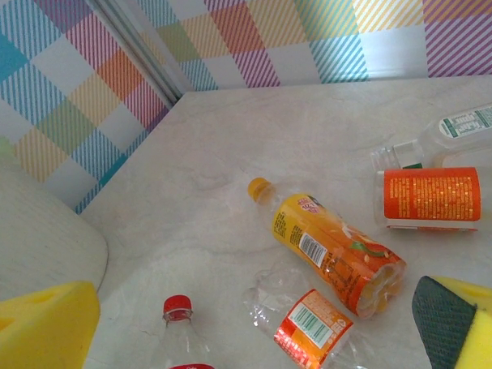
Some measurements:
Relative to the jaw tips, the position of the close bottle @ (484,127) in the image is higher.
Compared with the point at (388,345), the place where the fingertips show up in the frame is higher.
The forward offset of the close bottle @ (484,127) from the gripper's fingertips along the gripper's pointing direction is 22.0 cm.
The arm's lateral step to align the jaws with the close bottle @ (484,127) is 21.8 cm right.
